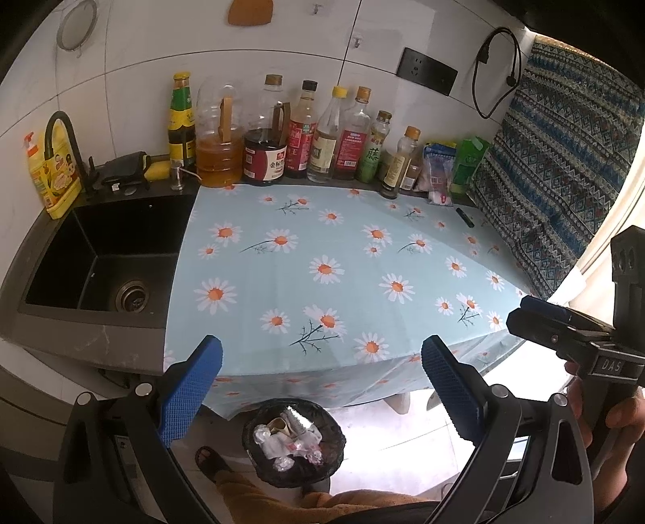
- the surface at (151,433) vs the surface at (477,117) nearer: surface at (151,433)
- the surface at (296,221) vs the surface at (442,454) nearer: surface at (296,221)
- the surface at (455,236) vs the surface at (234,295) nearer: surface at (234,295)
